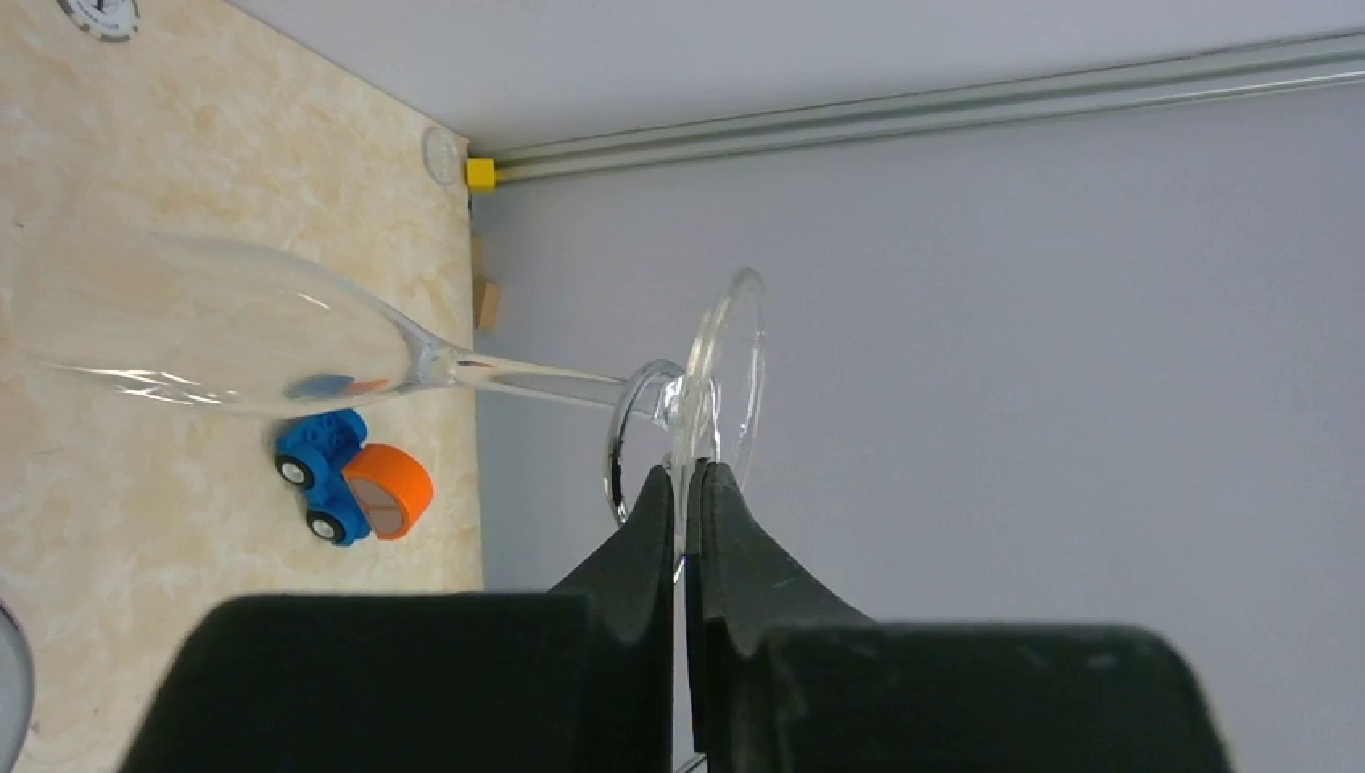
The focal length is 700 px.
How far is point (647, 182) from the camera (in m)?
0.709
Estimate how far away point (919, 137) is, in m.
0.638
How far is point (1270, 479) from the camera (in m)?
0.561
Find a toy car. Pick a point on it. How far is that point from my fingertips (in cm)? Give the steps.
Where the fingertips would meet: pixel (693, 477), depth ~ 14.9 cm
Toy car: pixel (367, 490), depth ~ 46.4 cm
Ahead = object depth - fingertip depth = 46.4 - 14.9 = 31.5 cm
Right of the fingertips ~ -21.9 cm
Down from the fingertips ~ 5.0 cm
Distance = sqrt(ahead**2 + right**2 + down**2) = sqrt(31.5**2 + (-21.9)**2 + 5.0**2) = 38.7 cm
